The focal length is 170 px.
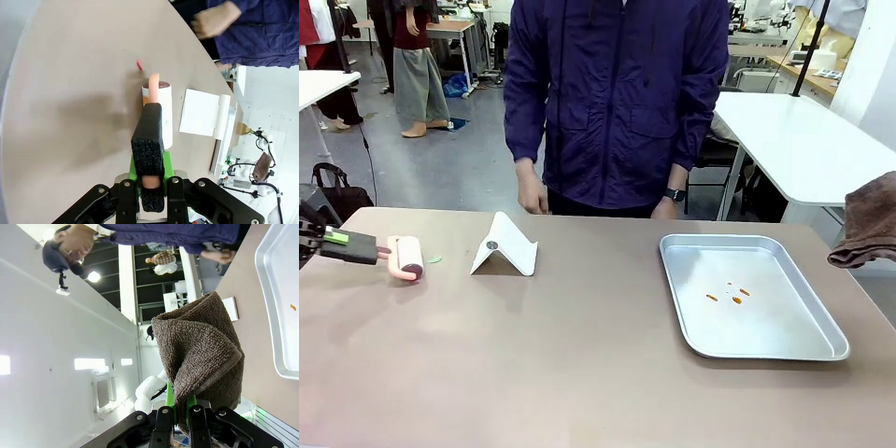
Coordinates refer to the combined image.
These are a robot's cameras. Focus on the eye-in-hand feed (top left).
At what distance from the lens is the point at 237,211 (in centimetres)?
7.5

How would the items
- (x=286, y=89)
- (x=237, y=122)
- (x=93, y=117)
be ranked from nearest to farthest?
(x=93, y=117) < (x=237, y=122) < (x=286, y=89)

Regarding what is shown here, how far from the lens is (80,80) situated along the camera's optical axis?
17.0 cm

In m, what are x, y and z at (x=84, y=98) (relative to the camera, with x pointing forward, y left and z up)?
(0.179, 0.077, 0.025)

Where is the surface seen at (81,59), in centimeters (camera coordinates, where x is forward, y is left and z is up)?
(16.5, 7.8, 6.7)

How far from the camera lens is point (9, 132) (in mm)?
114

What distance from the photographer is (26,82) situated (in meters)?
0.121

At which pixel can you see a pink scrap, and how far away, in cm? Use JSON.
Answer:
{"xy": [139, 64], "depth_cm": 24.1}

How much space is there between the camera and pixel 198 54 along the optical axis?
41.7 cm

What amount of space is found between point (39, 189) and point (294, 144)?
4041mm

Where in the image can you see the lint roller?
(161, 102)

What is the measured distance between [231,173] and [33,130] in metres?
2.268

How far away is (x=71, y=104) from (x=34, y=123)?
0.152 ft

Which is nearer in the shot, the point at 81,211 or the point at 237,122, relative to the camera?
the point at 81,211

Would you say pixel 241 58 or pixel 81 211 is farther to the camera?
pixel 241 58

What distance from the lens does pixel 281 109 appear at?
2886 mm

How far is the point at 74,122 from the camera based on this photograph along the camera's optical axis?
17.2 centimetres

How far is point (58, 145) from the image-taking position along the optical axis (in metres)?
0.160

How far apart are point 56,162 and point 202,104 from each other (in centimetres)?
33.0
